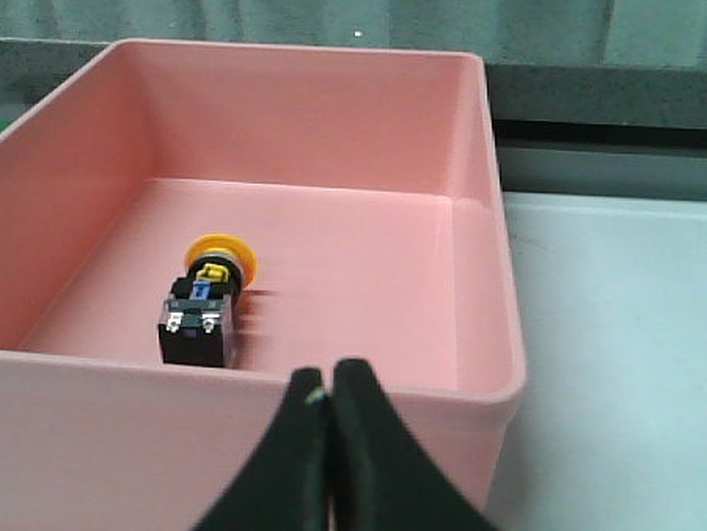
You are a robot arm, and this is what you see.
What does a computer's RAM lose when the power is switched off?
The data stored in it
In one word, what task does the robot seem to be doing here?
Picking
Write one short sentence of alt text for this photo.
A dark gripper reaches toward a pink bin holding a small black electrical part with a yellow ring.
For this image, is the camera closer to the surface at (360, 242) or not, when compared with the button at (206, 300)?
Nope.
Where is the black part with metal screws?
Inside the pink bin
